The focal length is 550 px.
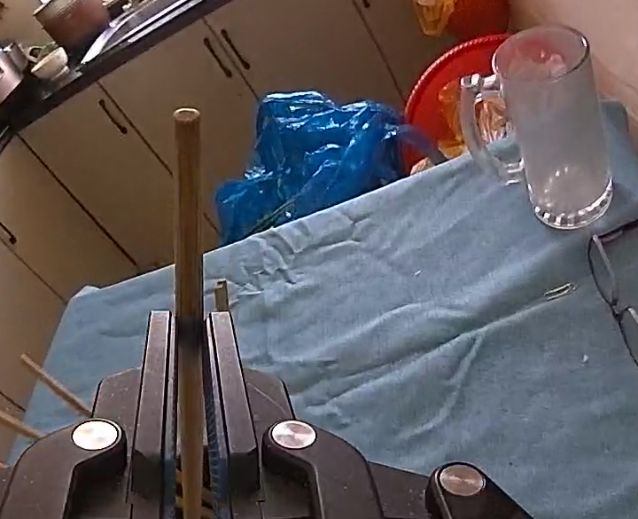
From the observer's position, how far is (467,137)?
1.452ft

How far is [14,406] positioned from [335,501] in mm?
1396

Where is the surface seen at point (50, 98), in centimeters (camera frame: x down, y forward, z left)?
(-46.6, 140.4, 77.9)

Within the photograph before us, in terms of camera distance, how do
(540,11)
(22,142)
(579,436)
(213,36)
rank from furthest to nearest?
(22,142)
(213,36)
(540,11)
(579,436)

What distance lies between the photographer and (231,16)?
1280 millimetres

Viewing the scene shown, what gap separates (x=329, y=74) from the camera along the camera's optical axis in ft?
4.624

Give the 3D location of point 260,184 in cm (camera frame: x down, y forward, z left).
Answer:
(-12.8, 92.2, 10.0)

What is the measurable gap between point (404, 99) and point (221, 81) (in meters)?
0.515

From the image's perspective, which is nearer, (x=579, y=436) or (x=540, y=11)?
(x=579, y=436)

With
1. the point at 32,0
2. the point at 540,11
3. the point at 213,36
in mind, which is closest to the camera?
the point at 540,11

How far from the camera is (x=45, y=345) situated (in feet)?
4.472

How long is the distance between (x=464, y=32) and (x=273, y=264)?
2.610ft

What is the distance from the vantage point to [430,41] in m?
1.355

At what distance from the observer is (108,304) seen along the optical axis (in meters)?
0.651

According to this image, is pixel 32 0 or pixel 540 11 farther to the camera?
pixel 32 0

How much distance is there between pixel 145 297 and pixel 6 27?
1.690 meters

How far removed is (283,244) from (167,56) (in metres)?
0.983

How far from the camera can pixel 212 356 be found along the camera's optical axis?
0.328 ft

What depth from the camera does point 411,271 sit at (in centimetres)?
49.2

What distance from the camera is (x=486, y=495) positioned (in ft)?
0.233

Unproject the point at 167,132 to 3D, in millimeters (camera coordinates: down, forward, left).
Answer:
(-368, 1508, 435)

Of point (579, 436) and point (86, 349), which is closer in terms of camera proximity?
point (579, 436)

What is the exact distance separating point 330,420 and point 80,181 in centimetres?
147.7
